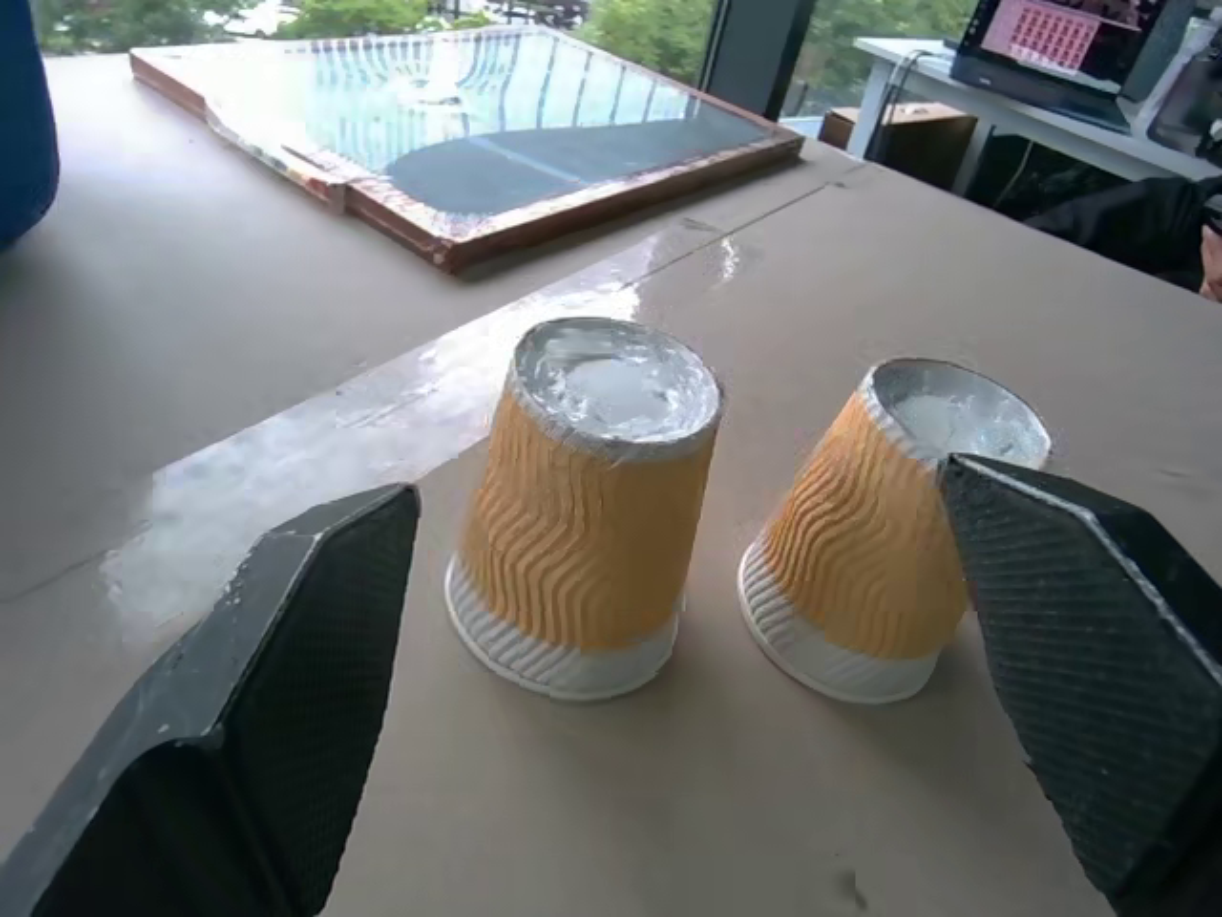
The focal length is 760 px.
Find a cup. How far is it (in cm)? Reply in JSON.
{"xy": [850, 581], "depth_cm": 20.9}
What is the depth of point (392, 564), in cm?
9.2
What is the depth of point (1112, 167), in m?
1.193
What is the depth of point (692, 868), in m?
0.178
